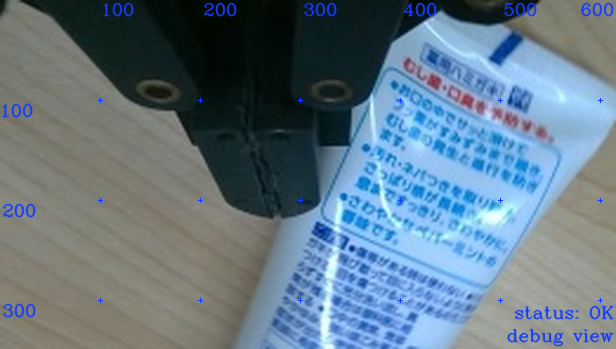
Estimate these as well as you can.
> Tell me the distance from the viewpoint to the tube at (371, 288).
10.3 cm.
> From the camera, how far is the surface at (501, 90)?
10.1 cm.
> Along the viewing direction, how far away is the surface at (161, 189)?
12.4 cm.
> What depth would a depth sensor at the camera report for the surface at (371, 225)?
10.1 cm.
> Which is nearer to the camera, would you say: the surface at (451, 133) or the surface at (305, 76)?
The surface at (305, 76).
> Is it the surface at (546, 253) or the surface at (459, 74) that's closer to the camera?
The surface at (459, 74).
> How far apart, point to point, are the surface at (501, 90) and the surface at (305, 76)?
5.1 cm.
